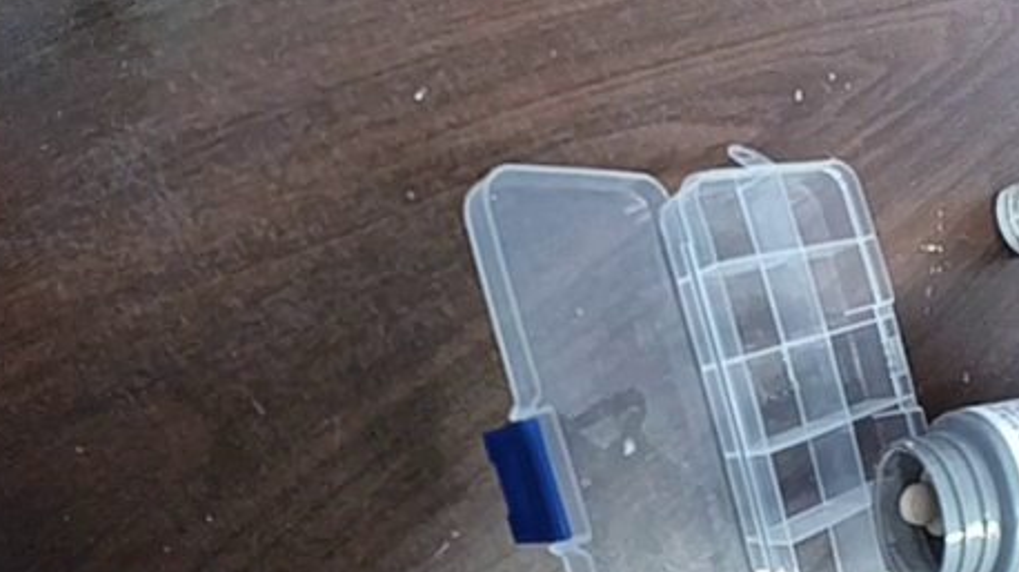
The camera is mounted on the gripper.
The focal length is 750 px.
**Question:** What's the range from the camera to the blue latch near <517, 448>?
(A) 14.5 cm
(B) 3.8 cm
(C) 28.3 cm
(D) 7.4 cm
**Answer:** A

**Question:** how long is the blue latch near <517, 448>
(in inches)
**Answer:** 1.0 in.

